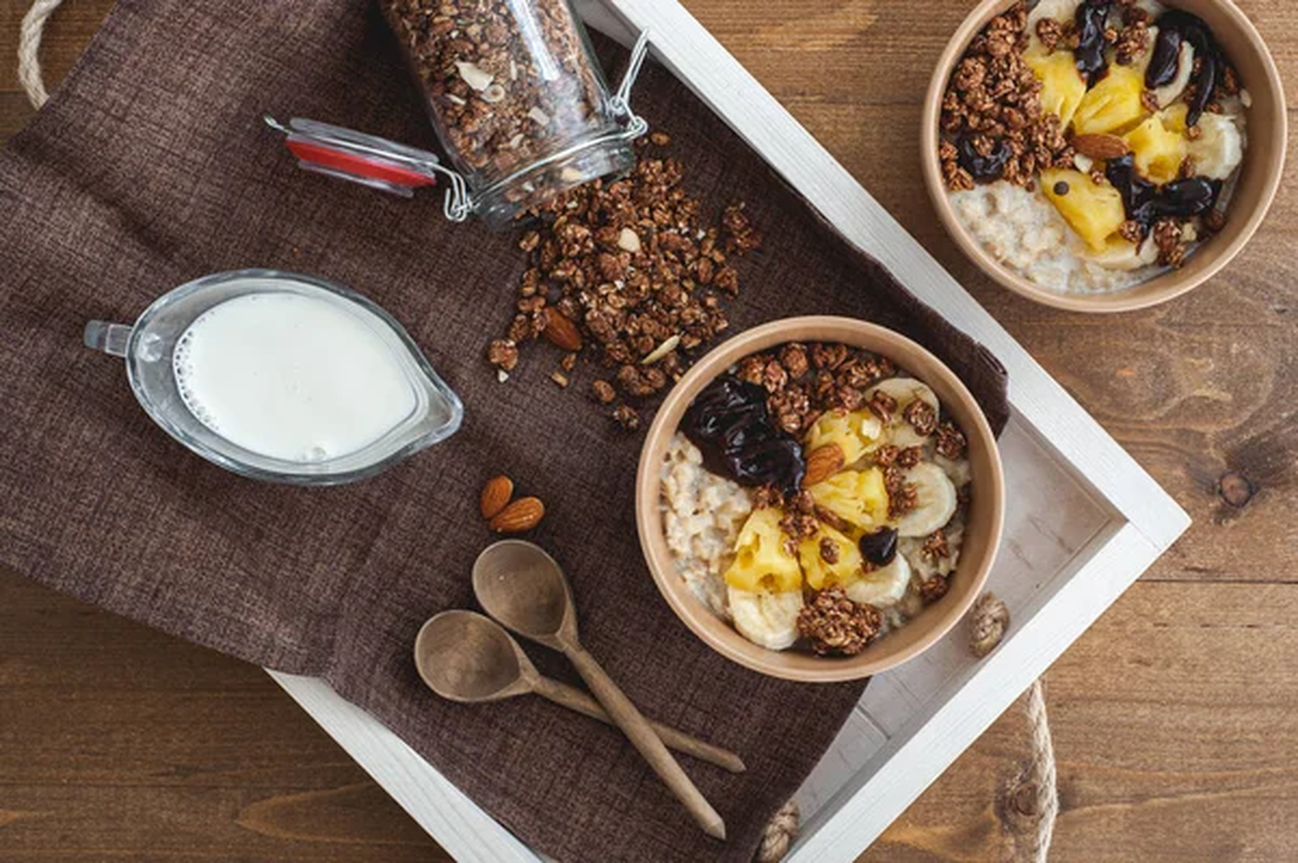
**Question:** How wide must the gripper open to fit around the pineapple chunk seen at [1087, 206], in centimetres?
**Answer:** 2.4 centimetres

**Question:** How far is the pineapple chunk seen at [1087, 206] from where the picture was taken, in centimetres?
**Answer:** 73.6 centimetres

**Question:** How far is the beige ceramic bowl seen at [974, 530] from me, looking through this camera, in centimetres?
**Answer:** 72.7 centimetres

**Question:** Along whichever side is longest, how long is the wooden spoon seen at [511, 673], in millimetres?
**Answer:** 149 millimetres

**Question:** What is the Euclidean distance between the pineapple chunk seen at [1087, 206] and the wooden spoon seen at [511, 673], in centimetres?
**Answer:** 31.3 centimetres

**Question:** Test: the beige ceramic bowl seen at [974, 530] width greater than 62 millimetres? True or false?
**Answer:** true

